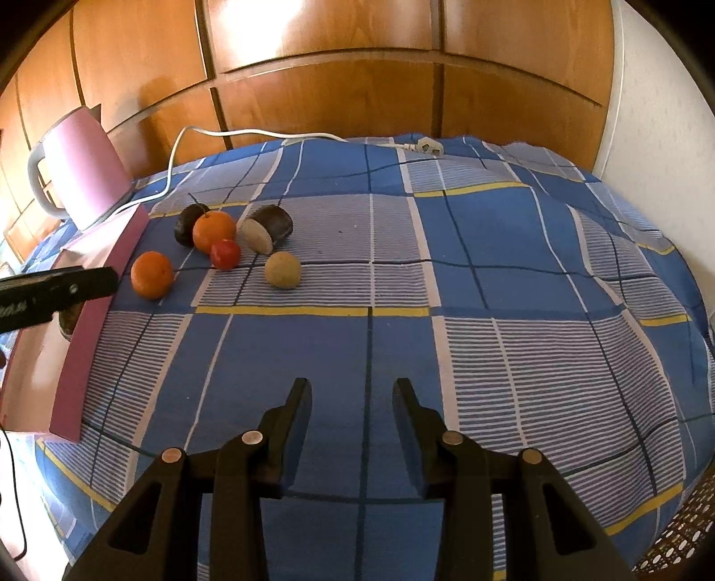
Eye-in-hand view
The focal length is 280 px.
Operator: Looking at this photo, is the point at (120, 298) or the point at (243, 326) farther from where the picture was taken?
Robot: the point at (120, 298)
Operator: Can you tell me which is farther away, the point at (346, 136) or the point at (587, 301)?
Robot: the point at (346, 136)
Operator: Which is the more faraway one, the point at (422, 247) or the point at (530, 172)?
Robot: the point at (530, 172)
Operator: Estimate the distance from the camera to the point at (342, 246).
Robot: 21.1 cm
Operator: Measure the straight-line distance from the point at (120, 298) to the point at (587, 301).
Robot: 40.9 cm
